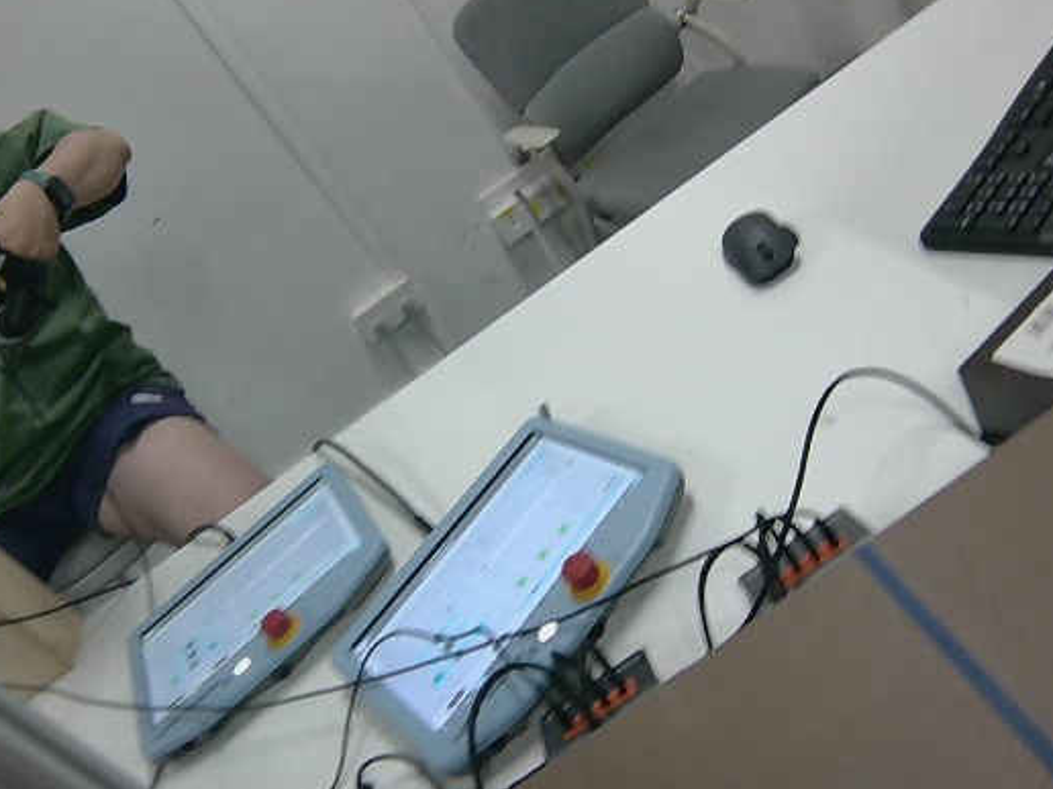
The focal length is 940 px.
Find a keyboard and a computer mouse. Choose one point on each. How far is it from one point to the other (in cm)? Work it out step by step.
Keyboard: at (1027, 196), depth ≈ 80.0 cm
Computer mouse: at (760, 243), depth ≈ 94.5 cm
Difference in the image plane ≈ 19.1 cm
Depth difference = 94.5 - 80.0 = 14.5 cm
Distance = √(difference in the image plane² + depth difference²) = √(19.1² + 14.5²) = 24.0 cm
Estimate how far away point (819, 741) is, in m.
0.47
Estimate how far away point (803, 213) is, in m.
0.99
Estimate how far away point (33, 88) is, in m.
2.01
